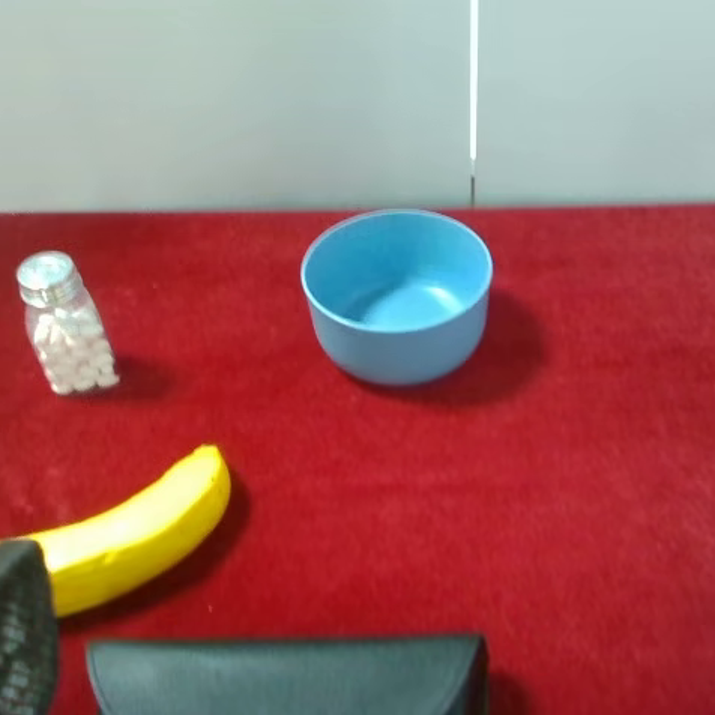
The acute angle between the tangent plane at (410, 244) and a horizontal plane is 85 deg.
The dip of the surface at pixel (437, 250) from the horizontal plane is 85 deg.
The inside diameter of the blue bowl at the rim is 10.7 cm.
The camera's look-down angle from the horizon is 43 deg.
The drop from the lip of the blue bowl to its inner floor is 5.4 cm.
